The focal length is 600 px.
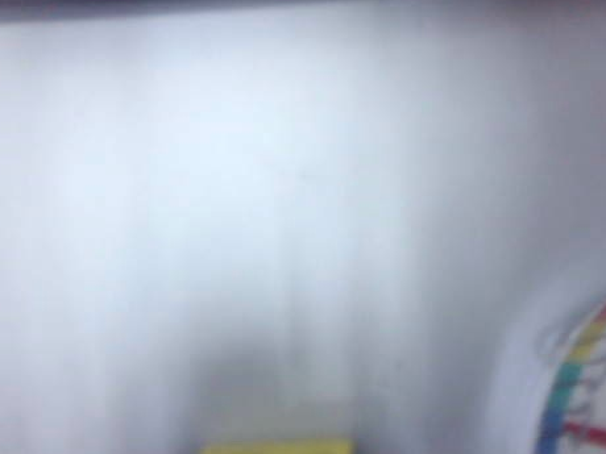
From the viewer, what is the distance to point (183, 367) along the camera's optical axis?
0.11 meters

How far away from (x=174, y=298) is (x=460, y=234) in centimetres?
5.8

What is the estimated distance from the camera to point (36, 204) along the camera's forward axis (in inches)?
4.68

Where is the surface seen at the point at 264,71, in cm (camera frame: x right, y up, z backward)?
(-0.8, 3.2, -12.7)

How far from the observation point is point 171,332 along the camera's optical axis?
114 mm

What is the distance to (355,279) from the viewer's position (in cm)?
11.7

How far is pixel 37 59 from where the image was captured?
0.13m

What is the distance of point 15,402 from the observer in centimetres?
11.0

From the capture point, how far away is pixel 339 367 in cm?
11.3

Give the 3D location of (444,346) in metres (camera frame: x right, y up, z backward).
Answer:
(0.028, -0.023, -0.114)

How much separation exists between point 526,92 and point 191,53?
0.07m

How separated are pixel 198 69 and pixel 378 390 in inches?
2.92

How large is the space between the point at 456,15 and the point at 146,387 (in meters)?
0.10

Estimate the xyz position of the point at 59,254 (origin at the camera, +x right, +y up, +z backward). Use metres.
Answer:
(-0.045, -0.005, -0.117)

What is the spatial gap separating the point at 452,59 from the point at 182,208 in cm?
6.5

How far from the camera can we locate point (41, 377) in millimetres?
111

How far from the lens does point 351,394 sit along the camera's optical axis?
112mm

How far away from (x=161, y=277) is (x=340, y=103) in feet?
0.17
